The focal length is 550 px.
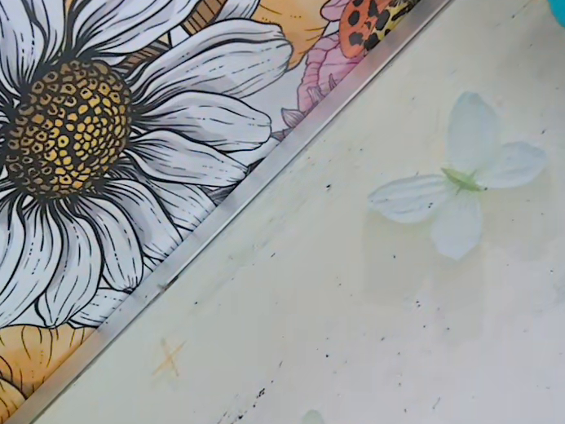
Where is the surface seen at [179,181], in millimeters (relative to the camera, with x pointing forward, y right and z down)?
(458, -81, -23)

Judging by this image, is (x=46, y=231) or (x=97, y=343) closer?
(x=46, y=231)

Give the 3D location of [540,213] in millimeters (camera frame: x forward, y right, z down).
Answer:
(321, 157, 1)

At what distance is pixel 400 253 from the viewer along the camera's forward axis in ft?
1.186

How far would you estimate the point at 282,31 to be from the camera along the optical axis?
1.362 feet

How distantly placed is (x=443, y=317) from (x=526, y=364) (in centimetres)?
5.4

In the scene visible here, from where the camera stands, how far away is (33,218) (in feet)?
1.368

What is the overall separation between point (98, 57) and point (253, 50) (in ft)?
0.360

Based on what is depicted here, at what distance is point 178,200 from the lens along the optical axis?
470 millimetres

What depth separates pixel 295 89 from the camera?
0.454 metres

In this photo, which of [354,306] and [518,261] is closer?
[518,261]

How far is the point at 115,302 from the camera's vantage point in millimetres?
508

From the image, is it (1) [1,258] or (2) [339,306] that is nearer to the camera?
(2) [339,306]

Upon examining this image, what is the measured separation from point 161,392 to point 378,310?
0.182m

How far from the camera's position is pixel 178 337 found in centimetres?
43.8

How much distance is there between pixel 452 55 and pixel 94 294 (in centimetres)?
34.9

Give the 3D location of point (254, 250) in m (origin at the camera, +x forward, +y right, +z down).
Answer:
(0.428, -0.020, 0.028)

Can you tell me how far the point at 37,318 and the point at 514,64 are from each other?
1.373ft

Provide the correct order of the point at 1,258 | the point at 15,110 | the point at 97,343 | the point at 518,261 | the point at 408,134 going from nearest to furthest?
the point at 518,261 < the point at 15,110 < the point at 408,134 < the point at 1,258 < the point at 97,343

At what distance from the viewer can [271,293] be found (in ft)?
1.330

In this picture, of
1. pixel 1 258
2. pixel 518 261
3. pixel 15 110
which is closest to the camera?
pixel 518 261

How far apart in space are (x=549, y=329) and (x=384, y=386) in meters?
0.103

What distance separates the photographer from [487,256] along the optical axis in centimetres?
32.9
